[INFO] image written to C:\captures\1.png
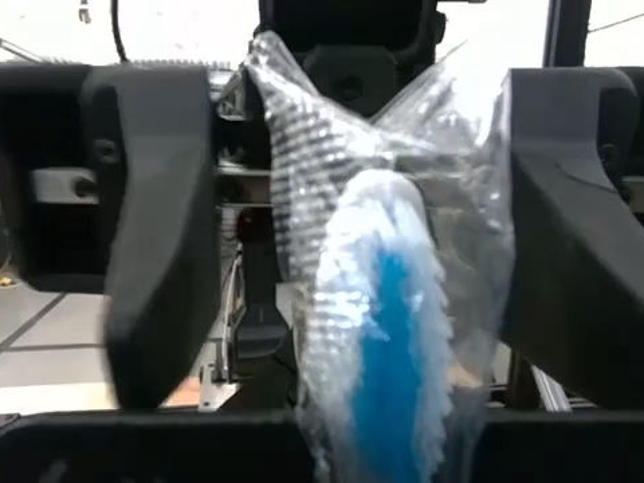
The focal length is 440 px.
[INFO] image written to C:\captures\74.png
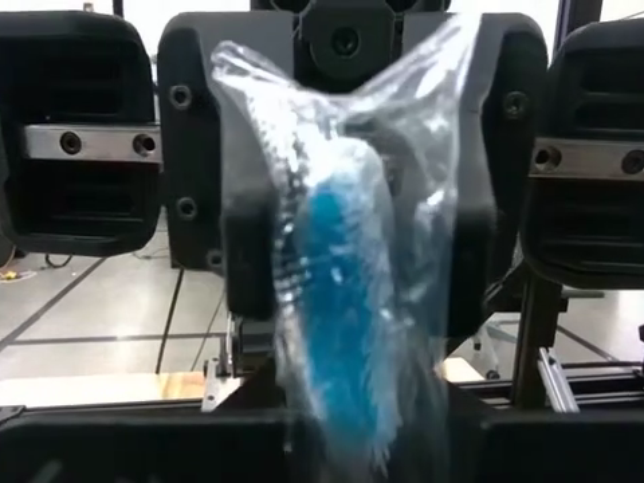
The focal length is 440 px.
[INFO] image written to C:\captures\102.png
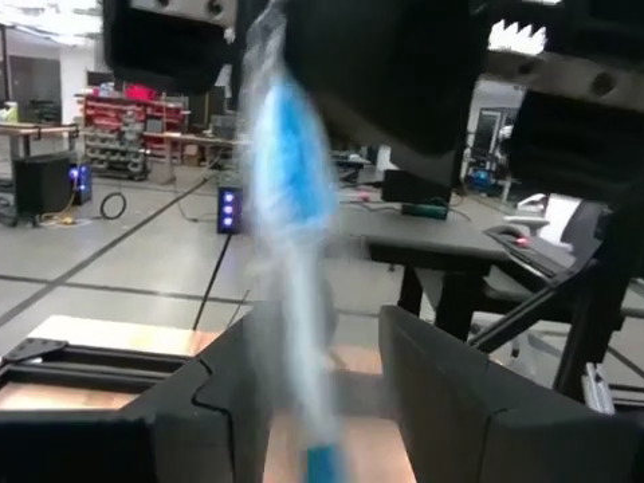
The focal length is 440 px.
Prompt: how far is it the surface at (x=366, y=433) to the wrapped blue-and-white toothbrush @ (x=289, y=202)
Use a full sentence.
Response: From the surface at (x=366, y=433) to the wrapped blue-and-white toothbrush @ (x=289, y=202) it is 20.7 inches.

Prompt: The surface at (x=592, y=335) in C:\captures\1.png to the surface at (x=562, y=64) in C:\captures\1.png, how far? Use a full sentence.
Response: Measured point to point, the surface at (x=592, y=335) in C:\captures\1.png and the surface at (x=562, y=64) in C:\captures\1.png are 22.1 inches apart.

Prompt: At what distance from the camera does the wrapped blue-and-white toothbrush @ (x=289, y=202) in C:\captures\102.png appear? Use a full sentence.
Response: From the lens, the wrapped blue-and-white toothbrush @ (x=289, y=202) in C:\captures\102.png is about 2.7 inches away.

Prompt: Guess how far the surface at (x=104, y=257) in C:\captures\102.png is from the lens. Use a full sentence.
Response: The surface at (x=104, y=257) in C:\captures\102.png lies at roughly 128.2 inches from the camera.

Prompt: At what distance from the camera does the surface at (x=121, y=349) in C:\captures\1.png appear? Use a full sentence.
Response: The distance from the camera to the surface at (x=121, y=349) in C:\captures\1.png is 1.7 inches.

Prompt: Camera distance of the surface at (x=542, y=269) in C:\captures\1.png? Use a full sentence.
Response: The distance between the camera and the surface at (x=542, y=269) in C:\captures\1.png comes out to 2.5 inches.

